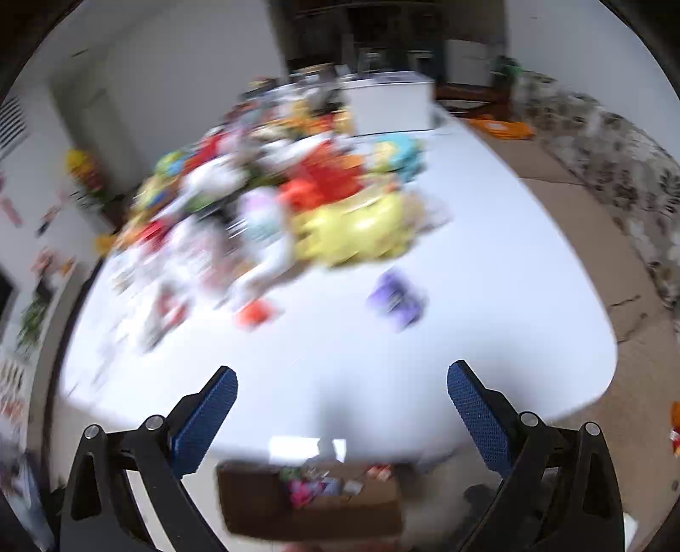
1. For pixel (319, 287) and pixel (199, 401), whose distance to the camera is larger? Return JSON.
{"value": "pixel (319, 287)"}
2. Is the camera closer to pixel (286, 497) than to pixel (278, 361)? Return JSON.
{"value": false}
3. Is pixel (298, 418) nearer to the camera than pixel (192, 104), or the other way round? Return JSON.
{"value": "pixel (298, 418)"}
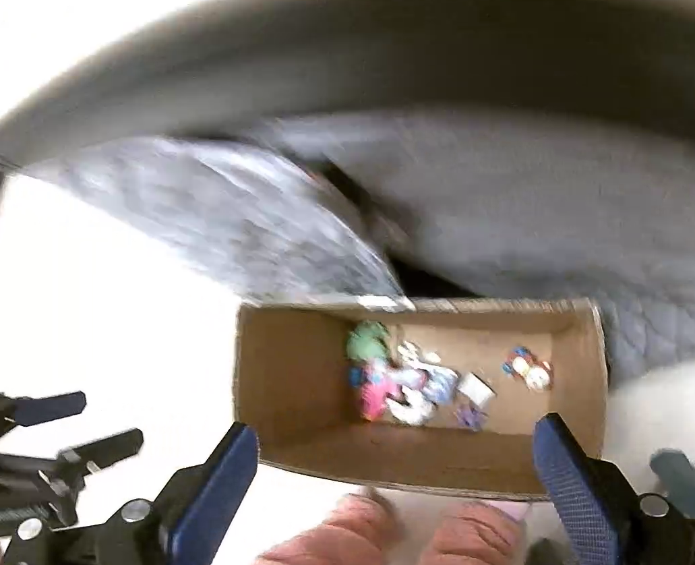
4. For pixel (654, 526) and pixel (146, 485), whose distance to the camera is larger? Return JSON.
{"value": "pixel (146, 485)"}
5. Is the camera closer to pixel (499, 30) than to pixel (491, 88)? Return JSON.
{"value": true}
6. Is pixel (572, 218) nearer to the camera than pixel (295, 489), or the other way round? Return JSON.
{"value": "pixel (572, 218)"}
